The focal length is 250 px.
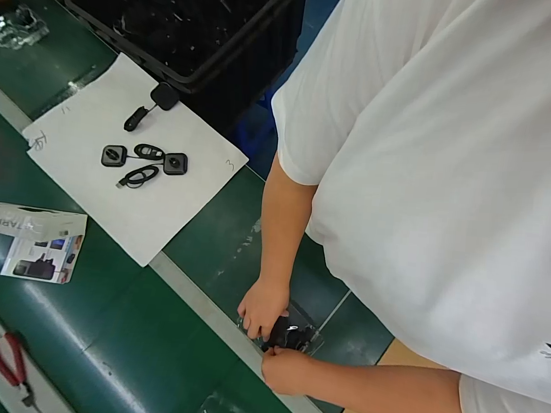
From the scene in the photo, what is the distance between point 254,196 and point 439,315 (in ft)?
1.642

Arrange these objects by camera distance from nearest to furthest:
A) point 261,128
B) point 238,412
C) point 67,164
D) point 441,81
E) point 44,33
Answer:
point 441,81 → point 238,412 → point 67,164 → point 44,33 → point 261,128

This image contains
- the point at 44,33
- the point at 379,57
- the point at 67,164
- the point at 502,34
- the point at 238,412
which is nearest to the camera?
the point at 502,34

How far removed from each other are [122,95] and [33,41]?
0.302m

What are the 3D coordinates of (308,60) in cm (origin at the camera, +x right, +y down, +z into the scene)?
(4.0, -17.7, 30.7)

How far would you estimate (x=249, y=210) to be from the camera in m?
0.655

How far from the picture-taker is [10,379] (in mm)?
533

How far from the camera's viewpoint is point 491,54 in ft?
0.442

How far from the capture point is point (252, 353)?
0.557 meters

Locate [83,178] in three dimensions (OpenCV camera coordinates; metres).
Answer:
(-0.486, -0.070, 0.642)

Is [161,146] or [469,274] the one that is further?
[161,146]

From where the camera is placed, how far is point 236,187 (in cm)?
65.8

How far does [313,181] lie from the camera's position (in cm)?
32.1

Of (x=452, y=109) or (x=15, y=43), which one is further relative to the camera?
(x=15, y=43)

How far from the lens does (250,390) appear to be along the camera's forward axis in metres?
0.595

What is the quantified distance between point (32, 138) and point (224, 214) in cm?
54.7

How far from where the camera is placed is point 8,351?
21.58 inches

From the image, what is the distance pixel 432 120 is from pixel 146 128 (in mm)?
700

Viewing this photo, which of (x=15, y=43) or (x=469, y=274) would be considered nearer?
(x=469, y=274)

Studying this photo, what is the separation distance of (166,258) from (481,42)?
63.4cm

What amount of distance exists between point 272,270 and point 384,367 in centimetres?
22.9

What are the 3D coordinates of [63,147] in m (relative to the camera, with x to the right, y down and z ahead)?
(-0.554, -0.155, 0.664)

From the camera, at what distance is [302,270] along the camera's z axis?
60.5 cm
